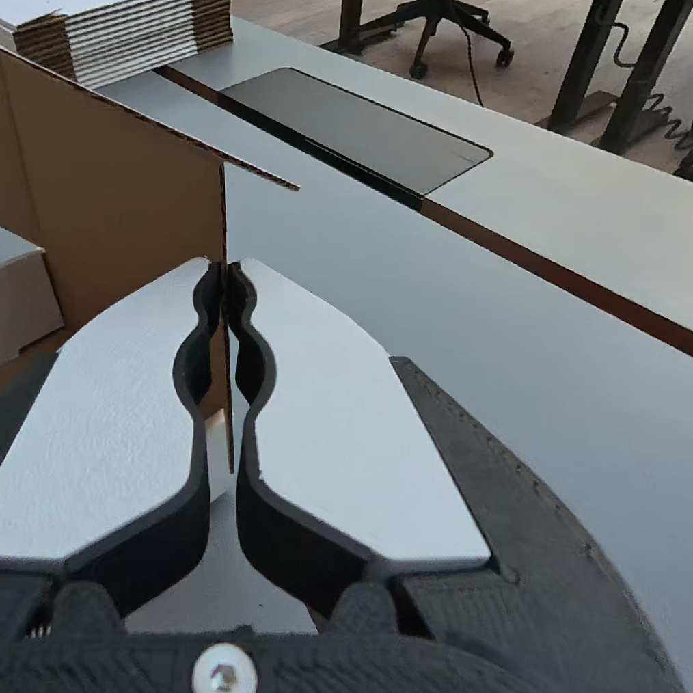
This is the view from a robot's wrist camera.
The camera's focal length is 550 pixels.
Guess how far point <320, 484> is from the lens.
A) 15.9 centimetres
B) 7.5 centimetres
B
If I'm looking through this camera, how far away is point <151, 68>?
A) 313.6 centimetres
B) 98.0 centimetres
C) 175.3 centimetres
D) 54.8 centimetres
D
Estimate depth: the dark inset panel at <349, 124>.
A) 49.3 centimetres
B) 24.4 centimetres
A
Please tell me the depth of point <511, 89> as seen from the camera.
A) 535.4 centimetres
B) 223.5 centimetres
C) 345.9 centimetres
B
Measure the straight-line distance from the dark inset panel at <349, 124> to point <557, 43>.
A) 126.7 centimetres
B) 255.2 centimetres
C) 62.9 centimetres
B
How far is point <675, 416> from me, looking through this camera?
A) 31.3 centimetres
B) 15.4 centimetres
A
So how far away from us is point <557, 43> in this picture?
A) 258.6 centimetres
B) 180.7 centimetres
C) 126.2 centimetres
A
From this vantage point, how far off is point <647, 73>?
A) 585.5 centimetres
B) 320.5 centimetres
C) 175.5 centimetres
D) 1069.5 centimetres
C
